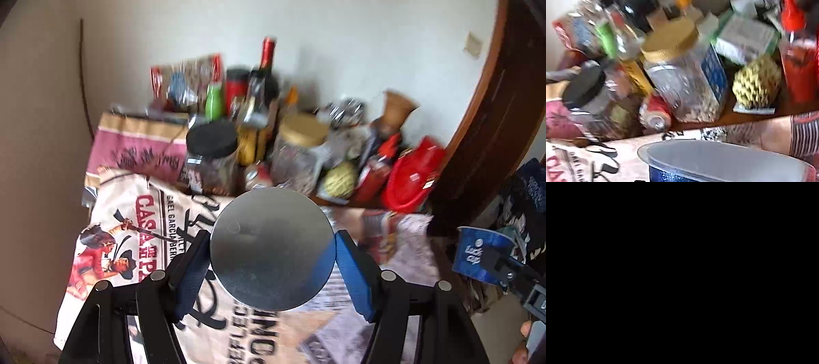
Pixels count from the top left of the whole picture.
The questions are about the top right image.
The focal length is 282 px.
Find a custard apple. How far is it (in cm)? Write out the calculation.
Pixel: (758, 85)
Endpoints: (746, 65), (771, 103)
Size in pixels = sqrt((771 - 746)^2 + (103 - 65)^2) = 45 px
Actual size ≈ 7.1 cm
Depth = focal length * actual size / size in pixels = 282 * 7.1 / 45 = 44.5 cm
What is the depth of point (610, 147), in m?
0.466
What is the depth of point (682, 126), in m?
0.488
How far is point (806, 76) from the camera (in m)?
0.402
